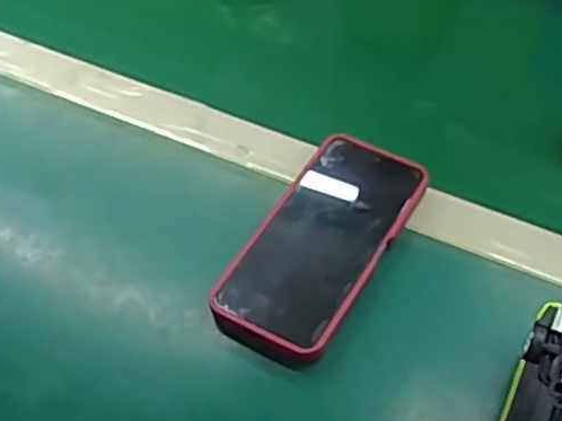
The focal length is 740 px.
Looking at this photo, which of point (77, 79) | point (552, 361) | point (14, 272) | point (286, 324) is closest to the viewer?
point (552, 361)

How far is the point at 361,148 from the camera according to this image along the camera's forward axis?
1.738 feet

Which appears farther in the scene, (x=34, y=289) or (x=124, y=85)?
(x=124, y=85)

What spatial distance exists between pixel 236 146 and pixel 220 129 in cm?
2.3

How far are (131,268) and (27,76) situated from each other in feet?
0.704

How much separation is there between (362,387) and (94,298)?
0.595ft

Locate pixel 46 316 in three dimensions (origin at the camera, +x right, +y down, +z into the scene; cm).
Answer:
(-14.8, 6.9, 47.4)

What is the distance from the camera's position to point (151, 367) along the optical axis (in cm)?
44.8

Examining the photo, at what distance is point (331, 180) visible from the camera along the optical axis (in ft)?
1.655

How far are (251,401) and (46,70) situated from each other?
32.9cm

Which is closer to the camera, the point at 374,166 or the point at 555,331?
the point at 555,331

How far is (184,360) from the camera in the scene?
1.469ft

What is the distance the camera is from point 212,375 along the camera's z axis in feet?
1.444

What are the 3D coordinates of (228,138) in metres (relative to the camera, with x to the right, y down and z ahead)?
(-0.038, -0.051, 0.560)

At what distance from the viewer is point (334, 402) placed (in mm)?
423

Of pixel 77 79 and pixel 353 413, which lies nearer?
pixel 353 413

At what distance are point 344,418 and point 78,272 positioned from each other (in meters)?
0.202

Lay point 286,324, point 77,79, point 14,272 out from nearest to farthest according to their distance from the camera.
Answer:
point 286,324 < point 14,272 < point 77,79

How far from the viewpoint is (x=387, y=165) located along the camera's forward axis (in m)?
0.521

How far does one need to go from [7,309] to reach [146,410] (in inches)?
4.62

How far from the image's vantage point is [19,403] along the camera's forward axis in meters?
0.442

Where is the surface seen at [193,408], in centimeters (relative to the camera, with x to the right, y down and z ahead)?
(-5.2, 11.8, 43.2)

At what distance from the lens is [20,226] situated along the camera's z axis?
52.2 cm
